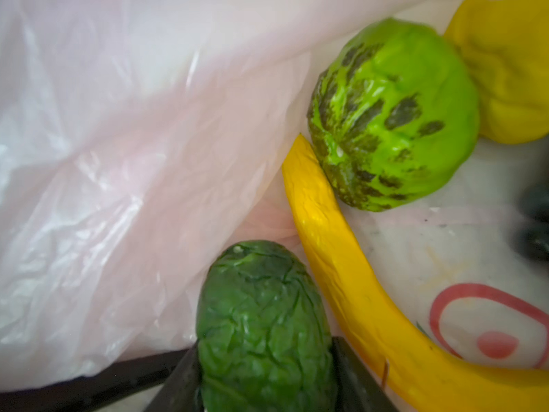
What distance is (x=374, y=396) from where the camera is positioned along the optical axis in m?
0.061

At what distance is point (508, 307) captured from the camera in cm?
11.7

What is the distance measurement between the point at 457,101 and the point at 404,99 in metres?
0.017

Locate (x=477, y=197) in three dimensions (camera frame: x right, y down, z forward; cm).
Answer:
(11.0, -0.4, 12.8)

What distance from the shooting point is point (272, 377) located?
6.7 centimetres

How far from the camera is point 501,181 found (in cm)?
12.6

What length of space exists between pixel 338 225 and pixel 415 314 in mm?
67

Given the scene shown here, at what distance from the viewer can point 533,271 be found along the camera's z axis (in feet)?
0.383

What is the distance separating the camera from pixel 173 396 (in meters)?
0.060

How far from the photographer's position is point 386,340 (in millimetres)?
99

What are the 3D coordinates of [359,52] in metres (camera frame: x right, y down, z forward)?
(0.031, -0.053, 0.088)

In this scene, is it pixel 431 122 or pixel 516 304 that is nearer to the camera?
pixel 431 122

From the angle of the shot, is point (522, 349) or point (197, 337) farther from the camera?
point (522, 349)

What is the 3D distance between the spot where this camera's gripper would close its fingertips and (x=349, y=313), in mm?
41

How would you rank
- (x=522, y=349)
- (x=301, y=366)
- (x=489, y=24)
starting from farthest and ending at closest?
(x=522, y=349) > (x=489, y=24) > (x=301, y=366)

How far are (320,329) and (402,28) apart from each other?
0.101 m

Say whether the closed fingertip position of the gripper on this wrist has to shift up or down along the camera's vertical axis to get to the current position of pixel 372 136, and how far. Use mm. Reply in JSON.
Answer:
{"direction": "up", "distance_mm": 78}

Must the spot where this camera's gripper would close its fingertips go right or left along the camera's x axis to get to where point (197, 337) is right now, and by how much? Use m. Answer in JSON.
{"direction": "left", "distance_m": 0.026}

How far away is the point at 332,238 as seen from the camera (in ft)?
0.363

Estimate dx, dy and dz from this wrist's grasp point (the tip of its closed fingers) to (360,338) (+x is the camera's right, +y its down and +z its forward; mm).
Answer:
(42, 1, 12)

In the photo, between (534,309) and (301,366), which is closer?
(301,366)

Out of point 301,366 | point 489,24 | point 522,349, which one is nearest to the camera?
point 301,366

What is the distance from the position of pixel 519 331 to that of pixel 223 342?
146 millimetres

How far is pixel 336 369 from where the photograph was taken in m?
0.079

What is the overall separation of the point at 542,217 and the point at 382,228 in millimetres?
70

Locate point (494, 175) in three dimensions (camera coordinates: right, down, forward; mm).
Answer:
(118, -15, 127)

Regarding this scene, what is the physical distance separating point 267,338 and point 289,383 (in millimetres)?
13
